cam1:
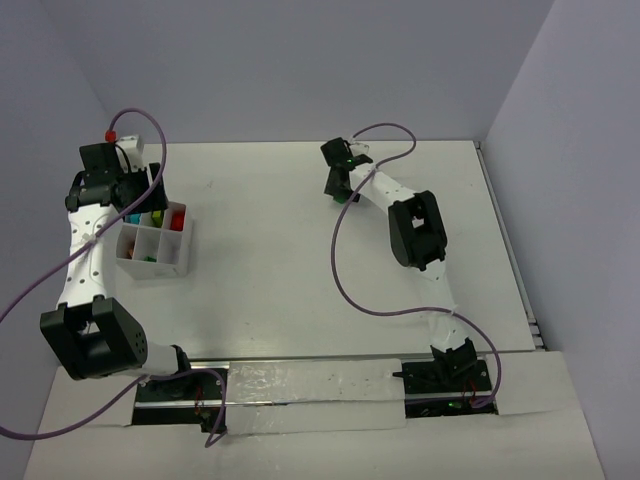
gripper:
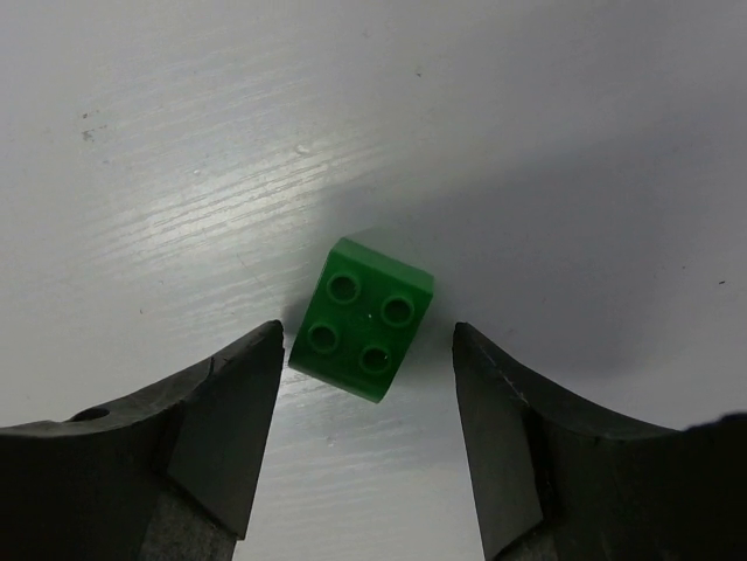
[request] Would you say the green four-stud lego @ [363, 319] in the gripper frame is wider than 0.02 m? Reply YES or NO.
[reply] YES
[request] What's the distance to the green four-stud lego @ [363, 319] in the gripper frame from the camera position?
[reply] About 0.130 m from the camera.
